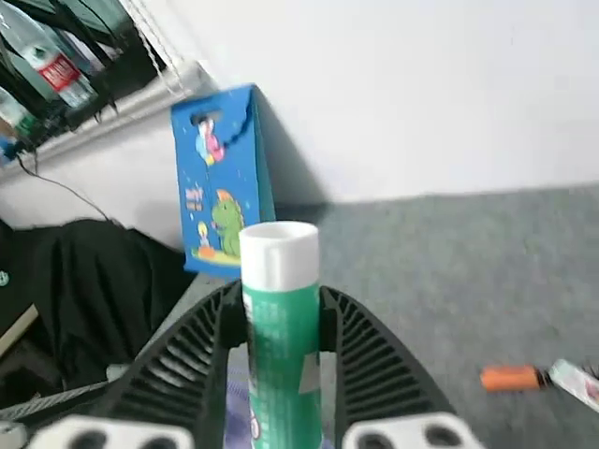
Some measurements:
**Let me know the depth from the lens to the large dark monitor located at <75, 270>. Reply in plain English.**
This image doesn't seem to have a large dark monitor in it.

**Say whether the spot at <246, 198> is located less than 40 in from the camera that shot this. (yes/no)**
yes

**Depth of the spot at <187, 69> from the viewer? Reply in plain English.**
The spot at <187, 69> is at a depth of 24 in.

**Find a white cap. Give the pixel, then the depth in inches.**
<280, 264>, 4 in

